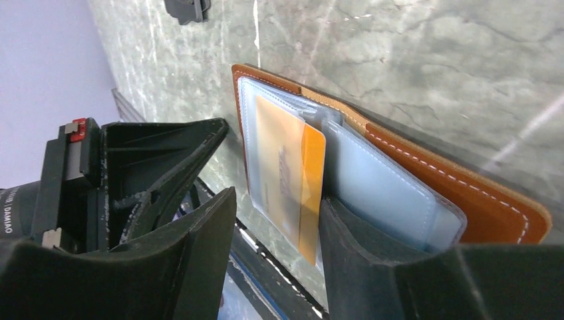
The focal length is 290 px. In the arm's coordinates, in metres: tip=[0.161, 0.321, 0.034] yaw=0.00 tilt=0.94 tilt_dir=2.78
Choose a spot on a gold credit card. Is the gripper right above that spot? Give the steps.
Gold credit card: at (291, 177)
Going straight down, the gripper lands at: (288, 188)
Offset right in the image ≈ 0.003 m
Offset up in the image ≈ 0.010 m
Image right, in the arm's axes = (cos(yaw), sin(yaw)) = (cos(0.00), sin(0.00)) = (1.000, 0.000)
Image up, in the arm's axes = (-sin(yaw), cos(yaw)) = (0.000, 1.000)
Move = offset right × image right + offset up × image up = 0.003 × (1.000, 0.000) + 0.010 × (0.000, 1.000) = (0.003, 0.010) m
Goal = tip + move = (0.161, 0.321) + (0.003, 0.010) = (0.164, 0.331) m
Distance to move = √(0.003² + 0.010²) = 0.010 m
Lined up (within 0.02 m)? 0.010 < 0.02, so yes
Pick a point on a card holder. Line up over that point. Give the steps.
Card holder: at (465, 200)
Going straight down, the gripper lands at: (288, 188)
Offset right in the image ≈ 0.075 m
Offset up in the image ≈ 0.039 m, ignoring height (the point only appears below the landing spot because of the viewpoint)
Image right, in the arm's axes = (cos(yaw), sin(yaw)) = (cos(0.00), sin(0.00)) = (1.000, 0.000)
Image up, in the arm's axes = (-sin(yaw), cos(yaw)) = (0.000, 1.000)
Move = offset right × image right + offset up × image up = 0.075 × (1.000, 0.000) + 0.039 × (0.000, 1.000) = (0.075, 0.039) m
Goal = tip + move = (0.161, 0.321) + (0.075, 0.039) = (0.236, 0.360) m
Distance to move = √(0.075² + 0.039²) = 0.085 m
Lined up before the move (within 0.02 m)? 0.085 ≥ 0.02, so no
